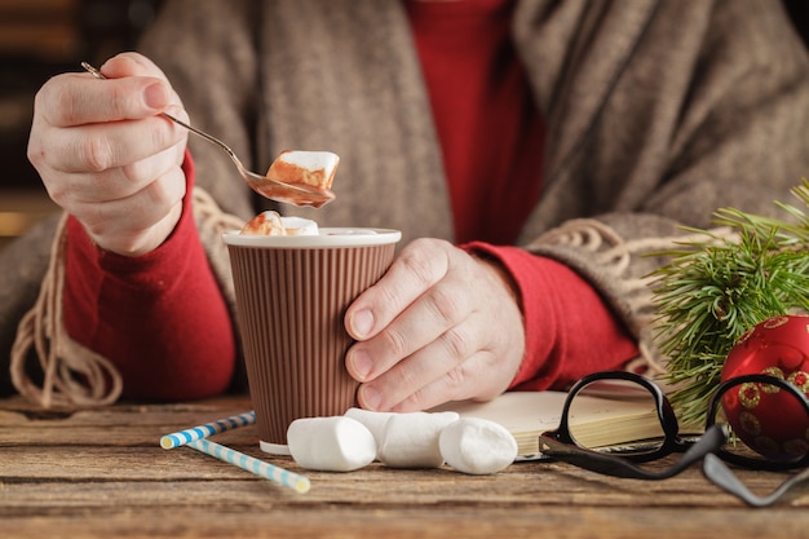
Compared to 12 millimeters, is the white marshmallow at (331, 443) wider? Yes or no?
Yes.
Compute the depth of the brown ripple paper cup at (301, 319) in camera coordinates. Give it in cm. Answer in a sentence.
In camera coordinates, the brown ripple paper cup at (301, 319) has a depth of 61.3 centimeters.
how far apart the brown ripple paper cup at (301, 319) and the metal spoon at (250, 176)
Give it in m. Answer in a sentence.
The straight-line distance between the brown ripple paper cup at (301, 319) and the metal spoon at (250, 176) is 0.085 meters.
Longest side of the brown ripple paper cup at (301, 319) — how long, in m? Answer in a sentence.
The actual length of the brown ripple paper cup at (301, 319) is close to 0.099 meters.
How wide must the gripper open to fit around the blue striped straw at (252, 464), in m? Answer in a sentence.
A grasp on the blue striped straw at (252, 464) requires a jaw opening of about 0.005 meters.
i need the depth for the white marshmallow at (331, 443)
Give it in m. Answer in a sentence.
Measured from the camera, the white marshmallow at (331, 443) is 0.578 meters away.
